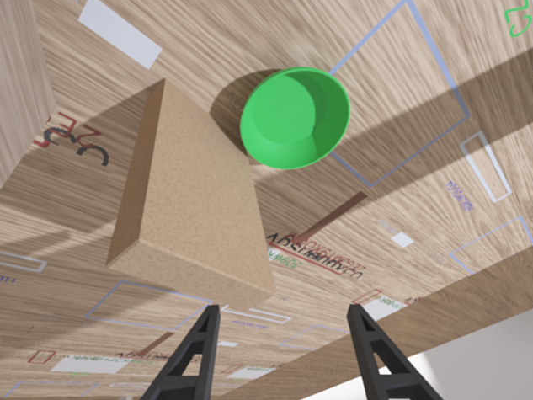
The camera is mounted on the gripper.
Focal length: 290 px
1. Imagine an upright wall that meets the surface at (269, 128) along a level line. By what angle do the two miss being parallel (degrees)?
90 degrees
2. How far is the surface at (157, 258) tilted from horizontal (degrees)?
0 degrees
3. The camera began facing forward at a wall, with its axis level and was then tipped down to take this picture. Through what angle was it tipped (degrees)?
43 degrees
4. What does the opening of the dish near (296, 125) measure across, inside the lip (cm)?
7.0 centimeters
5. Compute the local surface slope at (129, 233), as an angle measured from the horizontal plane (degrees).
90 degrees
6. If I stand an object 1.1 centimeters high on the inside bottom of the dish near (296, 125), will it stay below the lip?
yep
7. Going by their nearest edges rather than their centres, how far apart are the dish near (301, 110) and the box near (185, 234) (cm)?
0.4 centimeters
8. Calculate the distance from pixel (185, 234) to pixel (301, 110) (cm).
13.0 centimeters
